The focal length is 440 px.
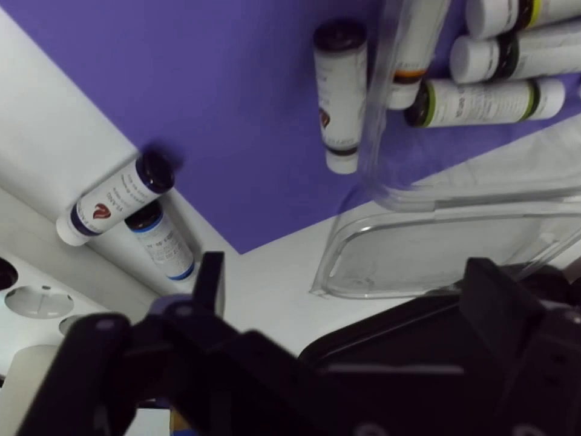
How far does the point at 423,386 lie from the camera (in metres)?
0.097

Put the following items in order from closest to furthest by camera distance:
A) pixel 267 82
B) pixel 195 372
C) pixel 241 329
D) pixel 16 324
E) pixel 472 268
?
pixel 195 372 → pixel 472 268 → pixel 267 82 → pixel 16 324 → pixel 241 329

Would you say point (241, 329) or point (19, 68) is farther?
point (241, 329)

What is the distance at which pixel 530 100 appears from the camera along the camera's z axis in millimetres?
236

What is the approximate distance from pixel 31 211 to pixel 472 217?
0.974ft

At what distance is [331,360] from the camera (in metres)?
0.439

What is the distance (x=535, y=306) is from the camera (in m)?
0.132

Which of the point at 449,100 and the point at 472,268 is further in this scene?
the point at 449,100

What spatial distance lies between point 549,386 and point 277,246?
249mm

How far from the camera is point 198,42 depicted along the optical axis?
0.668 ft

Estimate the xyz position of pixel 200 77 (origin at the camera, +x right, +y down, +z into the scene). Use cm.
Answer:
(-4.5, -6.9, 21.7)

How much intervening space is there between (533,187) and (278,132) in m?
0.162

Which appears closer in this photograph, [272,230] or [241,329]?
[272,230]

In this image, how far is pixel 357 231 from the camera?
0.326 m

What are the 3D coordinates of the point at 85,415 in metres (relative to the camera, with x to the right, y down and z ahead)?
(-0.037, 0.035, 0.078)

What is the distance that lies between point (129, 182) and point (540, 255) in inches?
13.28

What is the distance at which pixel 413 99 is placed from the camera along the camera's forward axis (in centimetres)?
22.5

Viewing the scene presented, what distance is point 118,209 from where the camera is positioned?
0.246m

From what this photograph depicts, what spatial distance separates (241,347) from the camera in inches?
3.63

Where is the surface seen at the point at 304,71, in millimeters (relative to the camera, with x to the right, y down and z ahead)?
(7, -74, 225)

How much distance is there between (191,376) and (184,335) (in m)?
0.017

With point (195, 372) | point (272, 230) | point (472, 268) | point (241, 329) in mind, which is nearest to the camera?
point (195, 372)

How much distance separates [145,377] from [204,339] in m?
0.022
